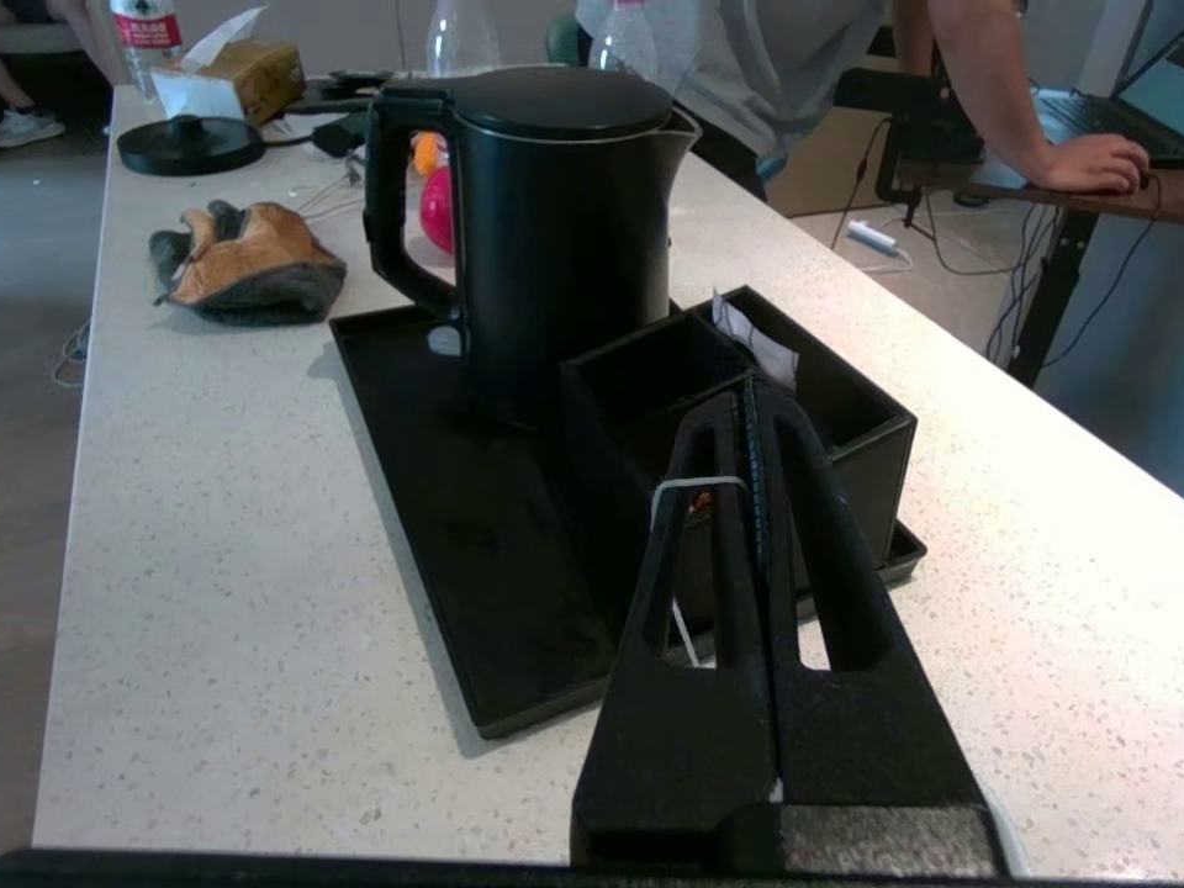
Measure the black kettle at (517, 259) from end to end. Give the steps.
Real size ≈ 20.9 cm
Edge pixels: (499, 418), (541, 67)
Apparent size = √((541 - 499)² + (418 - 67)²) = 354 px
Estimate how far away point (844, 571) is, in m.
0.094
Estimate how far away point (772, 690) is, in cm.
7.8
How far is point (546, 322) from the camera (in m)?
0.456
